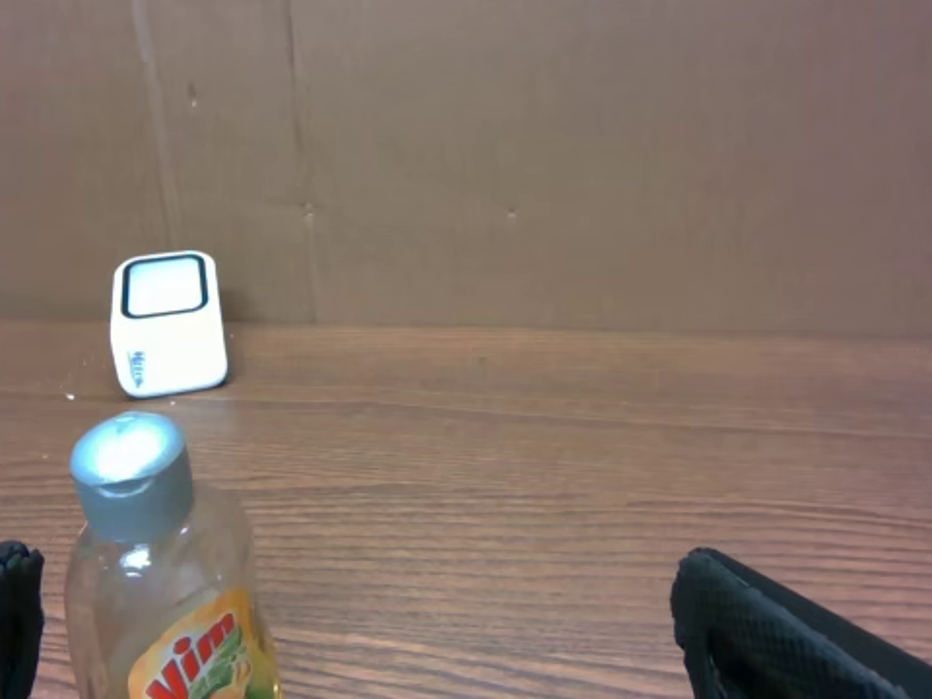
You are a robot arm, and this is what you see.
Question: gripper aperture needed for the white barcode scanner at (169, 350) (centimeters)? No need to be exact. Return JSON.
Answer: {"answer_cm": 9}

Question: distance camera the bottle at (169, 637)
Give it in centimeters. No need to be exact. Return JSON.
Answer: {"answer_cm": 18}

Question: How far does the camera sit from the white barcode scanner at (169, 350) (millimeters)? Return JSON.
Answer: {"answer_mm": 511}

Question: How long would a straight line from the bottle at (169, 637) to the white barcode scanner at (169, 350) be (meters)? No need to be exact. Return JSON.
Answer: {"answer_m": 0.36}

